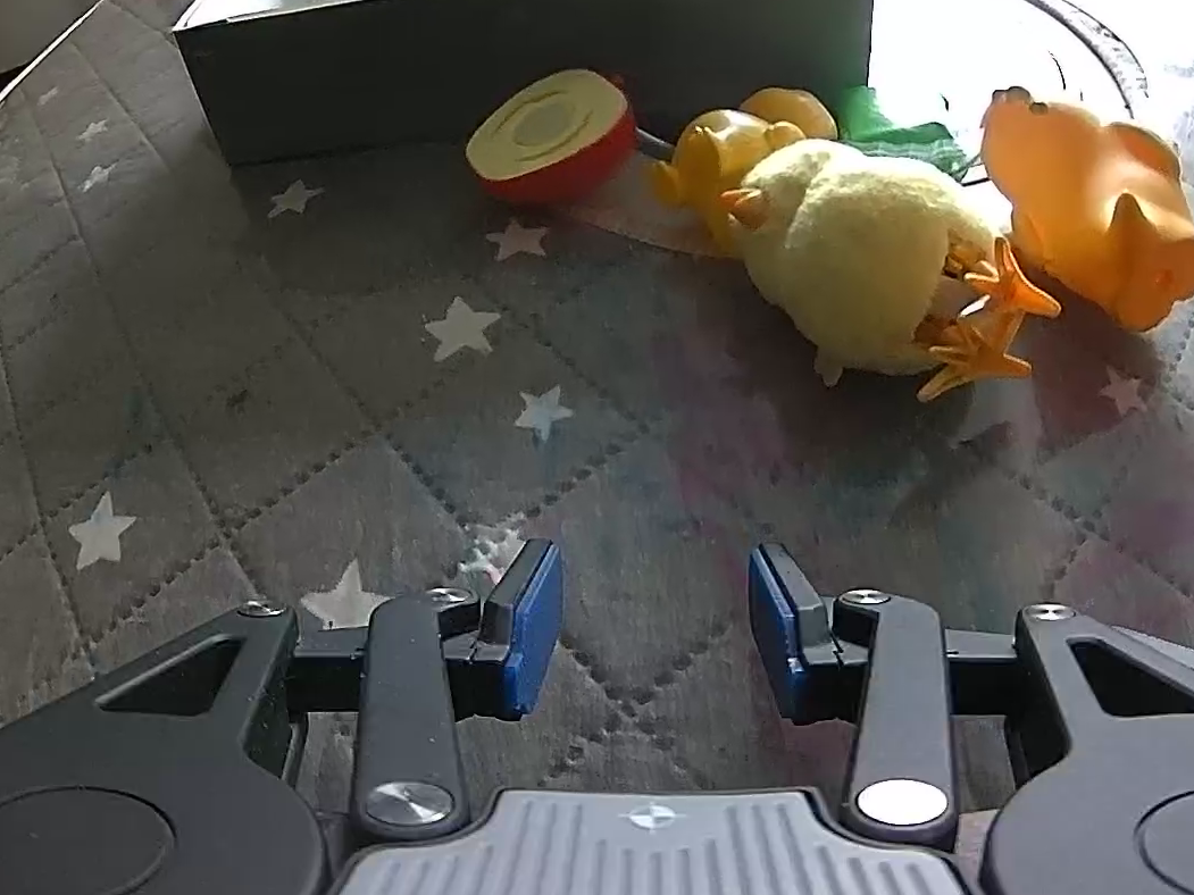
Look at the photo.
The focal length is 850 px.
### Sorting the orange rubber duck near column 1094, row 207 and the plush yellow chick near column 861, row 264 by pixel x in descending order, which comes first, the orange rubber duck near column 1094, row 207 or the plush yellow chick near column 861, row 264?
The orange rubber duck.

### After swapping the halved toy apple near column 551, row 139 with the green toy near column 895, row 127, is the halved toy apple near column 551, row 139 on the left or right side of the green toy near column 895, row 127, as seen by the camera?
Right.

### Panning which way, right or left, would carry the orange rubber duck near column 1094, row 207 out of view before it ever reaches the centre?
Left.

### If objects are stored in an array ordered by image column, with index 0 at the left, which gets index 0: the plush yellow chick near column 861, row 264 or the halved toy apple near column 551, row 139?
The halved toy apple.

